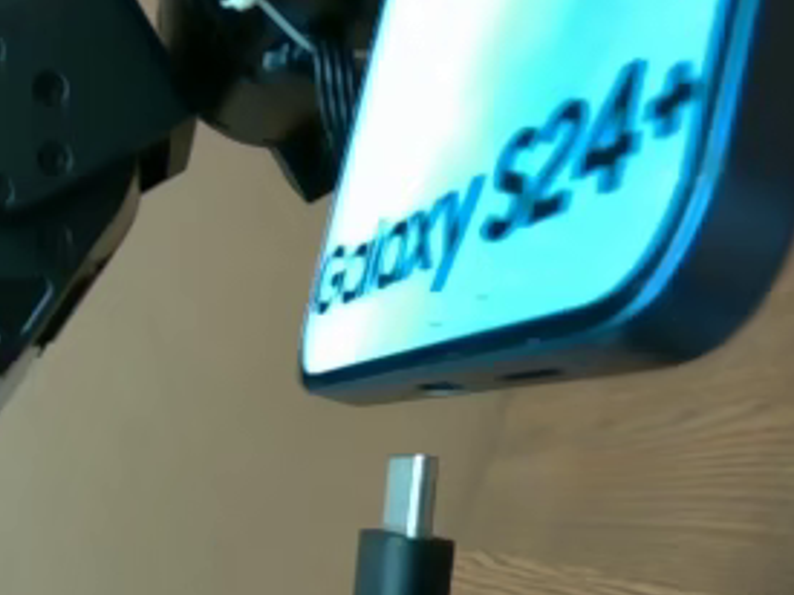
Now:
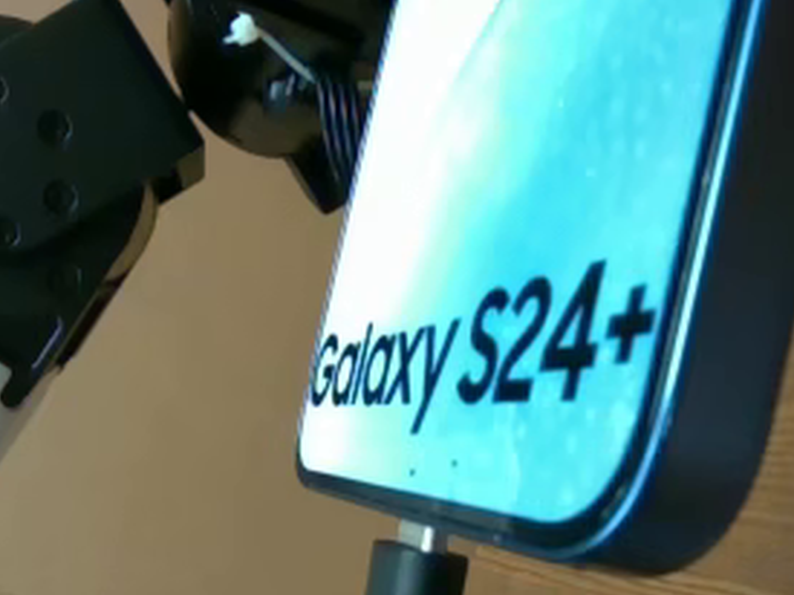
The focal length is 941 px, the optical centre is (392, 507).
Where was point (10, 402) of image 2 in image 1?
moved
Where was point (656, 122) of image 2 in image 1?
moved
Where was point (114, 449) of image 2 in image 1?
[76, 463]
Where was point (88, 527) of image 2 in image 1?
[48, 543]
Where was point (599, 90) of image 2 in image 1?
out of view
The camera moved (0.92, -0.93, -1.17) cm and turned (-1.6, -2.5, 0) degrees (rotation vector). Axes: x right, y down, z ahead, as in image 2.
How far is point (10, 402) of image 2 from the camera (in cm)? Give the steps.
Match in image 1: it moved, so can't triangulate
Estimated depth ≈ 20.9 cm
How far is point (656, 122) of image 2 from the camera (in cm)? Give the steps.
Match in image 1: it moved, so can't triangulate
Estimated depth ≈ 5.8 cm
